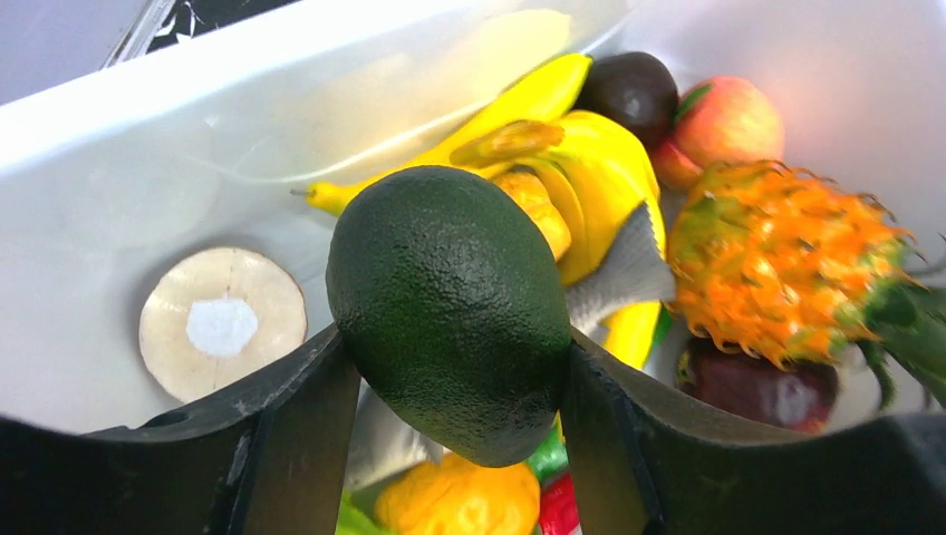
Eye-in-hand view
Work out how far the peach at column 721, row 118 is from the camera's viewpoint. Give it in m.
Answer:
0.267
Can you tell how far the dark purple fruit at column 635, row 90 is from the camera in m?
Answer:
0.267
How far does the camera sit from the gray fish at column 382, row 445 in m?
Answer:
0.233
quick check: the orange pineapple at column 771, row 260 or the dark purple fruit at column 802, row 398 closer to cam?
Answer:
orange pineapple
